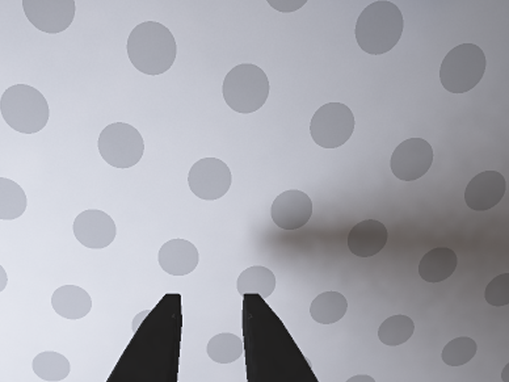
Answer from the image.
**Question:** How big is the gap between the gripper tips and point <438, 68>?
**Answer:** Estimated at 13.8 cm.

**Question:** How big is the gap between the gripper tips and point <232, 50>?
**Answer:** Estimated at 10.3 cm.

